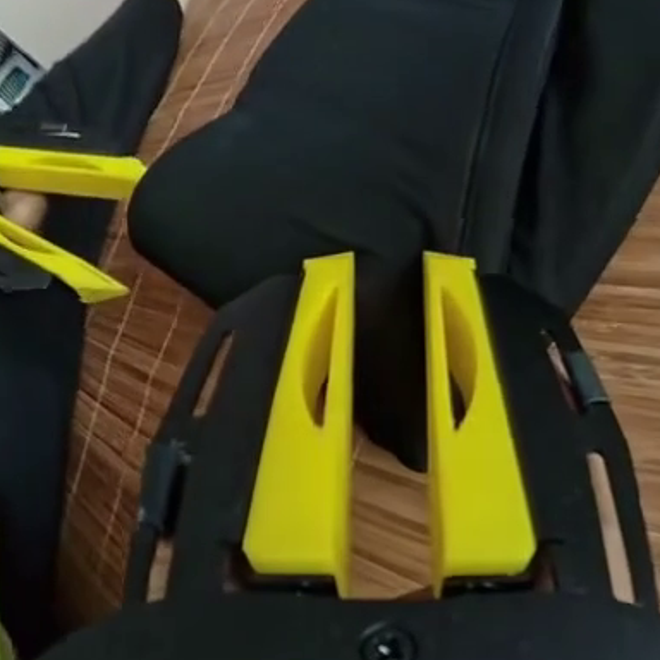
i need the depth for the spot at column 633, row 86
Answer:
17.1 cm
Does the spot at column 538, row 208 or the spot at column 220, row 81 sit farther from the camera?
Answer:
The spot at column 220, row 81
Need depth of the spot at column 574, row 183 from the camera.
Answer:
18.5 cm
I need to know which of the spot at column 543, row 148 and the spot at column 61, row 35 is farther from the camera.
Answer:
The spot at column 61, row 35
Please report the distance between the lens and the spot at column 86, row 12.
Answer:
171.1 cm
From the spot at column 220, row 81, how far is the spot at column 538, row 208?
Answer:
40.6 cm
